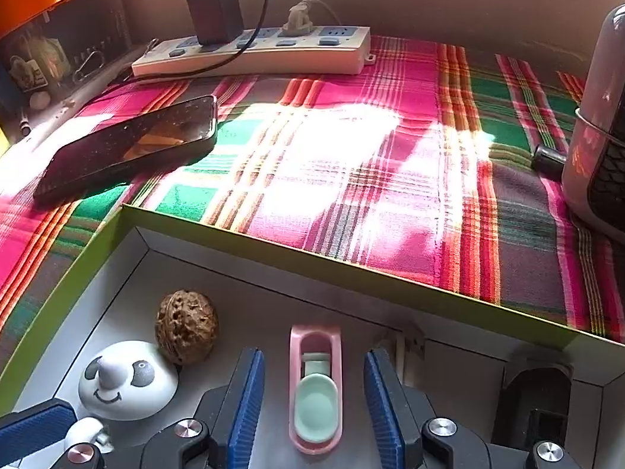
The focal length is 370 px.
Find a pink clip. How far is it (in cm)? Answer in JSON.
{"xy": [314, 413], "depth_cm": 11.0}
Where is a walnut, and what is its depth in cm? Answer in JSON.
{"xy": [186, 325], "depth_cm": 13.3}
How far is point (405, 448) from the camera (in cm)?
7.1
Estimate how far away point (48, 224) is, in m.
0.218
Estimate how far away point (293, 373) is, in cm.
11.9
